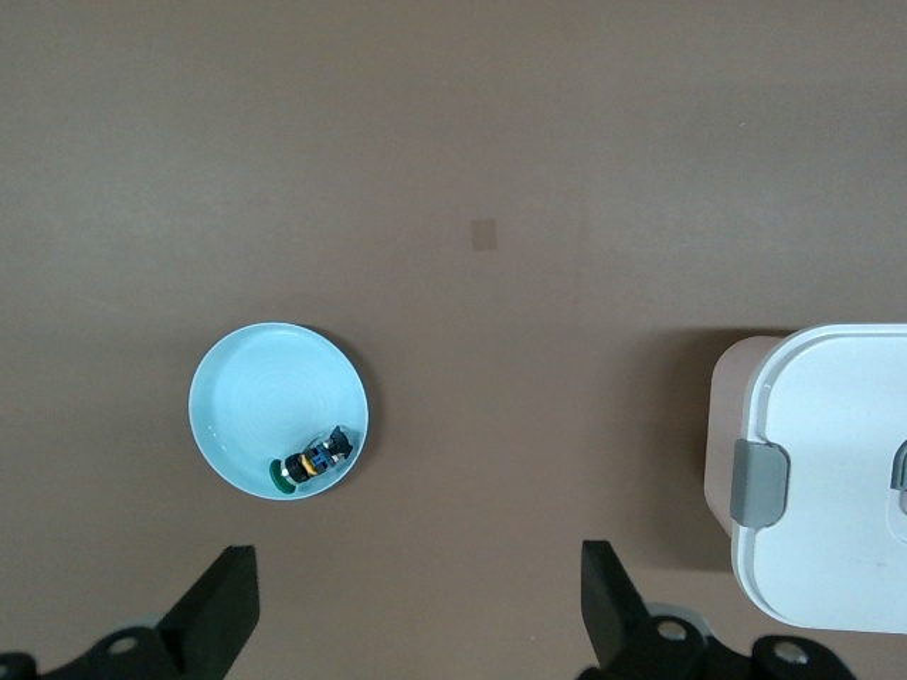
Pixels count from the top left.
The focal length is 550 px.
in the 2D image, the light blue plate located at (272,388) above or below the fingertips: above
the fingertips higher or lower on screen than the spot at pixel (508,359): lower
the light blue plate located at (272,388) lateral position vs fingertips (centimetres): left 18.3
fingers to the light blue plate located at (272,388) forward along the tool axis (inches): 15.9
